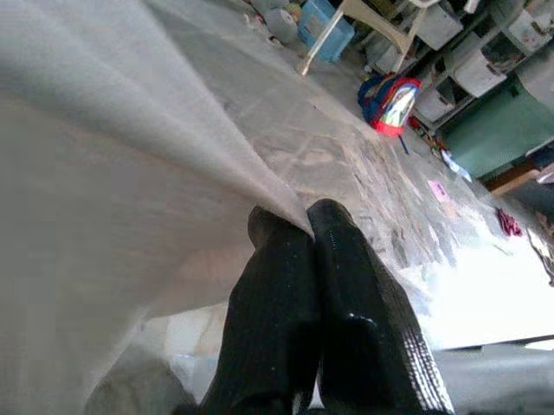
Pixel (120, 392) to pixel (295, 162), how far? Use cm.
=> 82.7 cm
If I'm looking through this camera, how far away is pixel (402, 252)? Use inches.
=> 51.6 in
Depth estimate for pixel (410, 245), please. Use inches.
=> 53.5 in
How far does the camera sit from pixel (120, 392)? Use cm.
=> 70.1 cm
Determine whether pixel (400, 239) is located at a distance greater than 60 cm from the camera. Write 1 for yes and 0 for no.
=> 1
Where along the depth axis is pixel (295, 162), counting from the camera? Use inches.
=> 48.1 in
